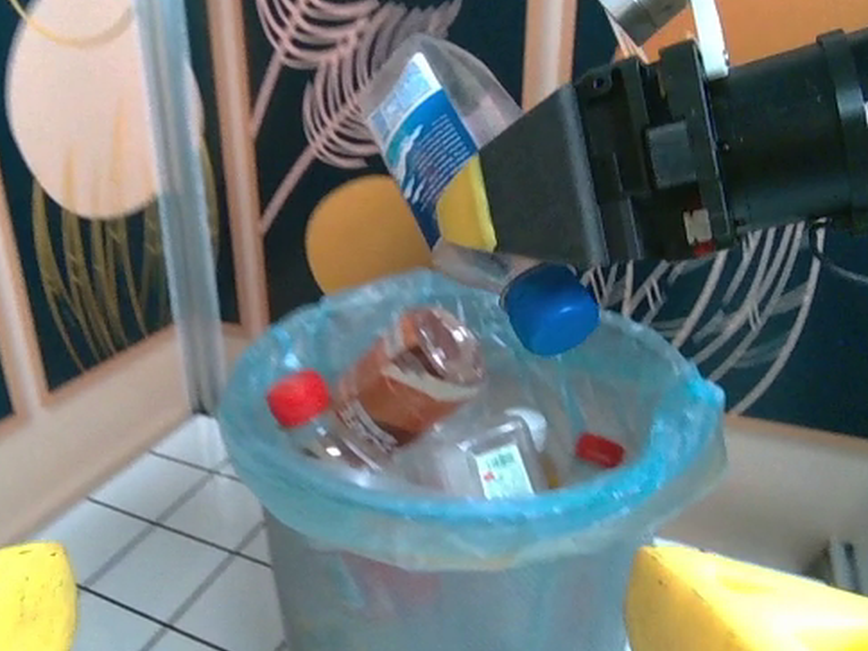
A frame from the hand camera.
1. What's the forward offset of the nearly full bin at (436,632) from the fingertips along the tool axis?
168 mm
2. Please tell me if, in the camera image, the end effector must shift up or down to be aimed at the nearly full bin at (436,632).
Down
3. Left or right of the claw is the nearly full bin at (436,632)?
Right
